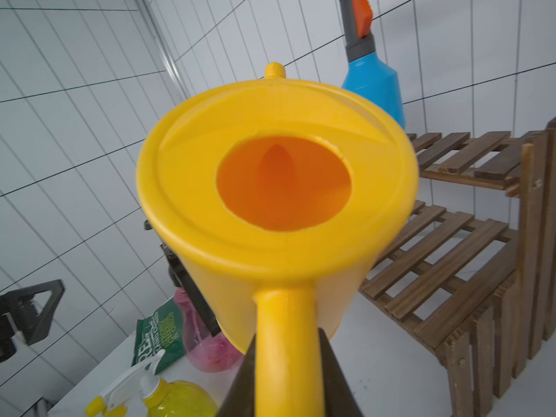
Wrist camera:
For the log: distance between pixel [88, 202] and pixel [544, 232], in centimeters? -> Just about 91.4 cm.
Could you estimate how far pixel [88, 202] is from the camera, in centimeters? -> Estimated at 67.6 cm.
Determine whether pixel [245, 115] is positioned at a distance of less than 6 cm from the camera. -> No.
